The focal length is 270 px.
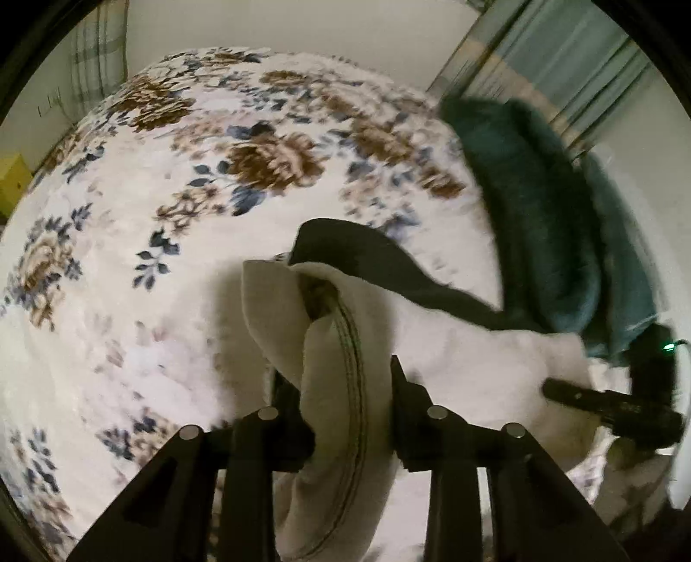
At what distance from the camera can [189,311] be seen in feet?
0.83

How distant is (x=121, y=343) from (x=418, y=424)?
0.993ft

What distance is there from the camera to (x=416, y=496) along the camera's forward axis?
0.26m

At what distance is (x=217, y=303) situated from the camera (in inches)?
10.58

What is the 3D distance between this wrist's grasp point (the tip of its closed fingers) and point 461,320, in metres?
0.09

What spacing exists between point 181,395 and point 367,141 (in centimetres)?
52.1

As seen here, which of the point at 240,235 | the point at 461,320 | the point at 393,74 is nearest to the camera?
the point at 461,320

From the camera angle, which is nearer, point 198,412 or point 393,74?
point 198,412

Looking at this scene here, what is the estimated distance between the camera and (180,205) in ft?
0.96

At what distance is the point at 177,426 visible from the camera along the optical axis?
0.667 ft

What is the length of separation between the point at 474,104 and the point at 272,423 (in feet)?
2.84

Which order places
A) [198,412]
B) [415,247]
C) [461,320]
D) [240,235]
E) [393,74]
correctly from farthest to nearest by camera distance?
[393,74] → [415,247] → [240,235] → [198,412] → [461,320]

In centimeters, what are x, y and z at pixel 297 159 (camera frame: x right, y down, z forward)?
(-7.7, -21.8, 38.9)

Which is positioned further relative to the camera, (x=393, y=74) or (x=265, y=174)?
(x=393, y=74)

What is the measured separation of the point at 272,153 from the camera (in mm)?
378

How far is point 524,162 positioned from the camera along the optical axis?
42.1 centimetres

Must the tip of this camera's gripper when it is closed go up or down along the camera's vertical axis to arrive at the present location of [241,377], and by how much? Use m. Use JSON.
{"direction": "down", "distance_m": 0.052}

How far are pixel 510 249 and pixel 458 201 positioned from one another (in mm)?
146

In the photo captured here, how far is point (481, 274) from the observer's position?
1.425 feet

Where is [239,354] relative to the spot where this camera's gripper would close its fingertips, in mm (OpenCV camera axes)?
(-111, 29, 126)

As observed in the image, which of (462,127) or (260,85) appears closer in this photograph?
(260,85)

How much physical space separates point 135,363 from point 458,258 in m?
0.49

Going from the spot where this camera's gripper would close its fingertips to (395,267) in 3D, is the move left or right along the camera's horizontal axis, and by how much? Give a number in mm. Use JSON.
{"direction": "right", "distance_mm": 35}

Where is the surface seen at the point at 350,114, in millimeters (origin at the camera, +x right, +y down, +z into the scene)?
(11, -393, 489)

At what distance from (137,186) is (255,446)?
16.11 inches

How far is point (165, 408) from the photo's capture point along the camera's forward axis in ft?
0.67

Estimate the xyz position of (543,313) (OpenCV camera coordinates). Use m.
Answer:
(0.314, 0.032, 0.330)
